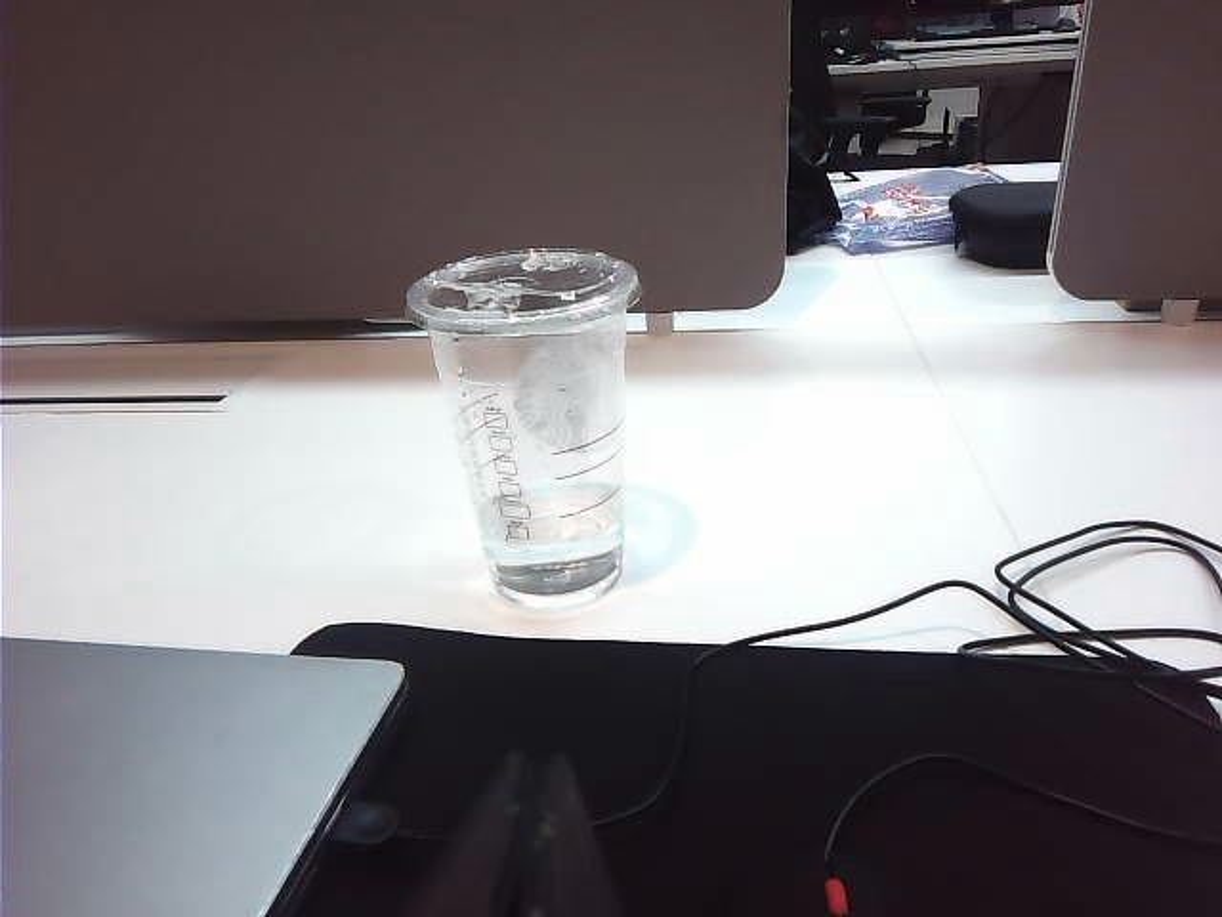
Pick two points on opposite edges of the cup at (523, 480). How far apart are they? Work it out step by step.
Real size ≈ 16.1 cm
Edge pixels: (523, 251), (523, 604)
Apparent size = 604 - 251 = 353 px
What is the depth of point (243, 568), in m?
0.452
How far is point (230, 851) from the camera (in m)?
0.263
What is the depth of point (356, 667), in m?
0.332
